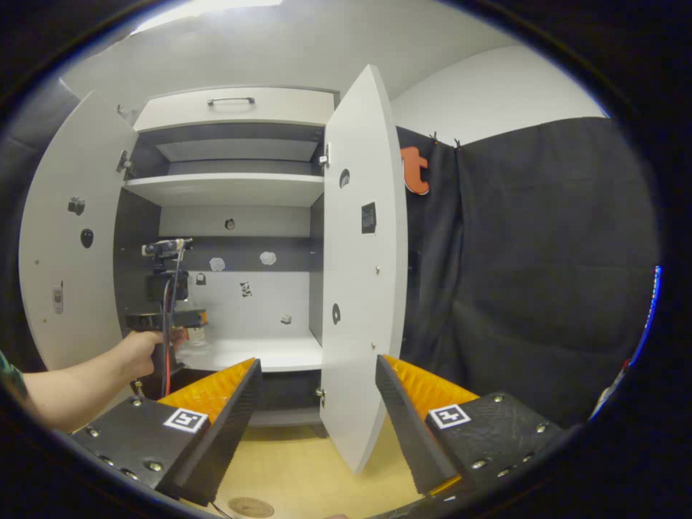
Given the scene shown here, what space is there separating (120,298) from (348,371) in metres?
0.497

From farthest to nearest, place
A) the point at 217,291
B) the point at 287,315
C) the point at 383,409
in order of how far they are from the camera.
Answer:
the point at 287,315 → the point at 217,291 → the point at 383,409

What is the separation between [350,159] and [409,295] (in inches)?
31.59

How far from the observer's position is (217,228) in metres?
0.622

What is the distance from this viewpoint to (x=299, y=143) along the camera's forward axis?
0.559 m

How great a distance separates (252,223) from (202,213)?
167 millimetres

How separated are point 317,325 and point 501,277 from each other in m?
0.861

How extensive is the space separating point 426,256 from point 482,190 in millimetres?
515

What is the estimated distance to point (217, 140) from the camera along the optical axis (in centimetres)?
47.2

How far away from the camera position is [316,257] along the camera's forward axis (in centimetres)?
60.6

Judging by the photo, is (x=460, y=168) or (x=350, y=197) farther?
(x=460, y=168)

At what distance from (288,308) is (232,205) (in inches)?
16.20

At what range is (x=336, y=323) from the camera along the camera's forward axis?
389 mm

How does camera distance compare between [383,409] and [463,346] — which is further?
[463,346]

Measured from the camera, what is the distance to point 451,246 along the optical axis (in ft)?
3.522

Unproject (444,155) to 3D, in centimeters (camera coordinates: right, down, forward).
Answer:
(57.5, -66.0, 110.6)

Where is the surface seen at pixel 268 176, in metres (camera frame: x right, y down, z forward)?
(-0.154, -0.194, 0.427)

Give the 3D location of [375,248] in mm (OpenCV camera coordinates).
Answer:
(35, -15, 269)

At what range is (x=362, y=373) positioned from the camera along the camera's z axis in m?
0.275

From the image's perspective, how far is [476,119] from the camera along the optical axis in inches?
43.92

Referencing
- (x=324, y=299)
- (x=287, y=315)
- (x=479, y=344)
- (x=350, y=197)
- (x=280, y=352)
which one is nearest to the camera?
(x=350, y=197)

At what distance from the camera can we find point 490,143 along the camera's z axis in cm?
93.5

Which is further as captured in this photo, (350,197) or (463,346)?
(463,346)
